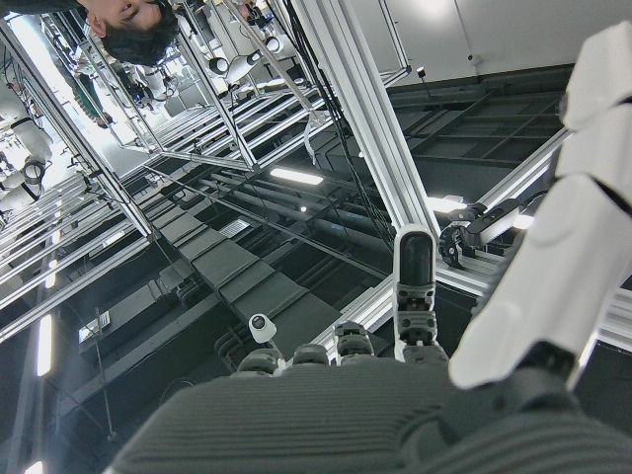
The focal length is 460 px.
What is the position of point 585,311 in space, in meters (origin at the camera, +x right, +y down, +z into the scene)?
(0.058, 0.015, 0.099)

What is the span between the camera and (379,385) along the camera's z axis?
11.5 cm

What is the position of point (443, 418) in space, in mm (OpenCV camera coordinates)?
(29, 40, 104)

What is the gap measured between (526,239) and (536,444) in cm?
4.6

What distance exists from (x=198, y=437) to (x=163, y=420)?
0.45 inches

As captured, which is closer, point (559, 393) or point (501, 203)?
point (559, 393)

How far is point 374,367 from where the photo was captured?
12.3 cm

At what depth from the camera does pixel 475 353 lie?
0.106 metres

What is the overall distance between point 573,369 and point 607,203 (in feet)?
0.128

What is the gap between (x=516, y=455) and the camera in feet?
0.285

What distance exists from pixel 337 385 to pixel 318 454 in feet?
0.069

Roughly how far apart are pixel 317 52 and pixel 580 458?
0.672 m

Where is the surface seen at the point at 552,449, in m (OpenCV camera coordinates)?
(0.044, 0.040, 0.086)

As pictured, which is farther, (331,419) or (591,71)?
(591,71)

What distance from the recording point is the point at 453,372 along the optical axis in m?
0.108

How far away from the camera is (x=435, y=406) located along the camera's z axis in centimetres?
10.9

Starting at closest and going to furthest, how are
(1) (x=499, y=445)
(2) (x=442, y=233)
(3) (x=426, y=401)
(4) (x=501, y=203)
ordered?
1. (1) (x=499, y=445)
2. (3) (x=426, y=401)
3. (4) (x=501, y=203)
4. (2) (x=442, y=233)

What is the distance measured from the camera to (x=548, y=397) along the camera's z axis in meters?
0.092

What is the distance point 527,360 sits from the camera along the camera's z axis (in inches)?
3.86

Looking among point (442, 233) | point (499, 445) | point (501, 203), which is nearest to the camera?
point (499, 445)

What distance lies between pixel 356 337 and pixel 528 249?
11.5 cm

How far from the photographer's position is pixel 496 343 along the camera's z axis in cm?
10.3
